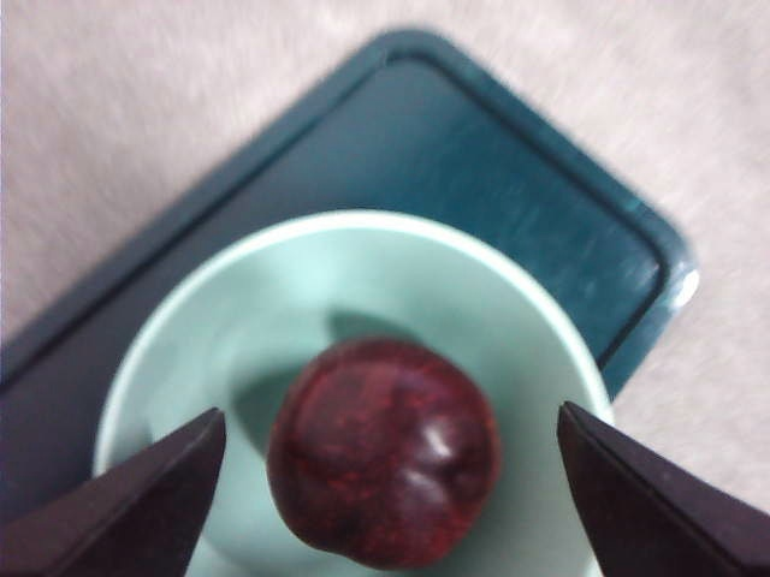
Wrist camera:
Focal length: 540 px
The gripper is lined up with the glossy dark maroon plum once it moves 4 mm to the left and 11 mm down.
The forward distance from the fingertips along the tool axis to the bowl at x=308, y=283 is 59 mm.
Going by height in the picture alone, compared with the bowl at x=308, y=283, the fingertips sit lower.
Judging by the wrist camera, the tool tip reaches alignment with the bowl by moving up.
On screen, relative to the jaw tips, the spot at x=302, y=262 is higher.
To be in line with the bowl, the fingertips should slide 28 mm to the left.
